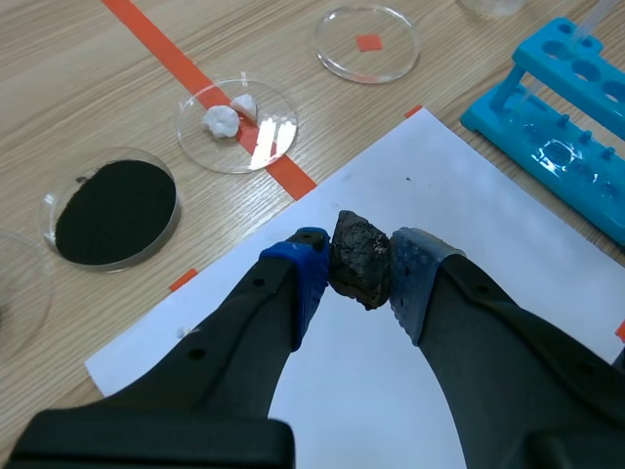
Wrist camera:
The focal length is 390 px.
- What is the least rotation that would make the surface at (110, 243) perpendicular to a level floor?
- 87°.
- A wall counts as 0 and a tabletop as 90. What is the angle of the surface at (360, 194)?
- 90°.
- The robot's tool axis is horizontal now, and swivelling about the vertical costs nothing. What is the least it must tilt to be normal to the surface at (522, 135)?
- 88°.
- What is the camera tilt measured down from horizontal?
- 65°.
